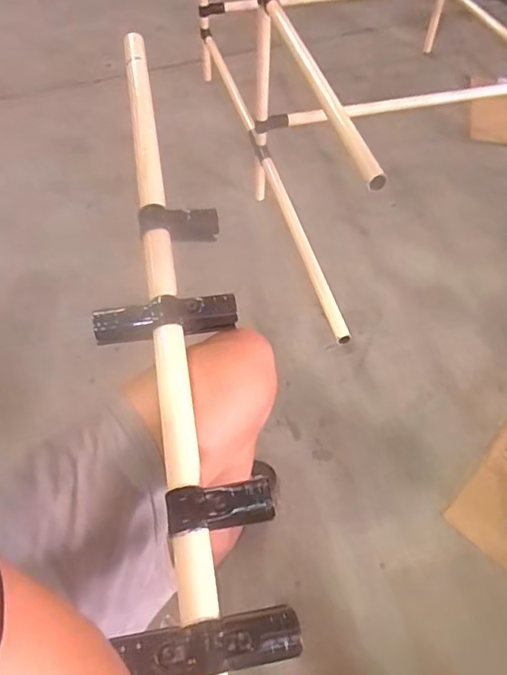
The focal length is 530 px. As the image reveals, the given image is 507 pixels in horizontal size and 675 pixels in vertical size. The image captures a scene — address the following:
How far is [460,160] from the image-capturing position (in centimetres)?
159.7

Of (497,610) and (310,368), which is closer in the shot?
(497,610)

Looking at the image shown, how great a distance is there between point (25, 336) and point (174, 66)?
1.228 meters

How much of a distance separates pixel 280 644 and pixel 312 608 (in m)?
0.554

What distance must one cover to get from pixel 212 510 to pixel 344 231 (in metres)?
1.115

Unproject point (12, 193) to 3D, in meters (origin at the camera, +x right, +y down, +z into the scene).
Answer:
(-0.628, -0.374, 1.385)

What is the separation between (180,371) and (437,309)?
89.4cm

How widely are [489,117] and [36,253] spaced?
1329 mm

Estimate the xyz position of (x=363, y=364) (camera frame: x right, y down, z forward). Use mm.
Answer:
(235, 58, 1137)

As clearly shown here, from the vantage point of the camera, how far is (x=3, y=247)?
1352 mm

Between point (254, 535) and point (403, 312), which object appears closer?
point (254, 535)

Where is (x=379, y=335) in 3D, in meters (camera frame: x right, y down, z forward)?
(0.280, -0.004, 1.181)

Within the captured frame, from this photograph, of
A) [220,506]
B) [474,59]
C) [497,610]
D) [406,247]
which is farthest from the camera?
[474,59]

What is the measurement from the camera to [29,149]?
143.5cm

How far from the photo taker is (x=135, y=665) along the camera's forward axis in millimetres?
343

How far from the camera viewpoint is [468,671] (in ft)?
2.660

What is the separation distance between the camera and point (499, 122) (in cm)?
155.9

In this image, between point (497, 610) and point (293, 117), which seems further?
point (293, 117)

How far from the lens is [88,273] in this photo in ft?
4.312

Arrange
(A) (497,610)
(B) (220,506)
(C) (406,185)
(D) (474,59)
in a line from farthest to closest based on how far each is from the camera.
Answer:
(D) (474,59)
(C) (406,185)
(A) (497,610)
(B) (220,506)

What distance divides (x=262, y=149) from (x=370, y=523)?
897 mm

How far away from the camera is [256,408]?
48.9cm

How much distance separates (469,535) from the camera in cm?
91.7
